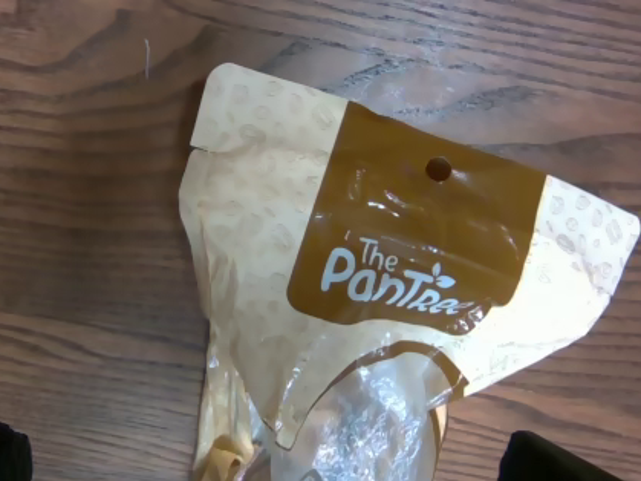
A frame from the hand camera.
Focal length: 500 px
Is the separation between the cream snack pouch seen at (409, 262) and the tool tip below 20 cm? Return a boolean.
True
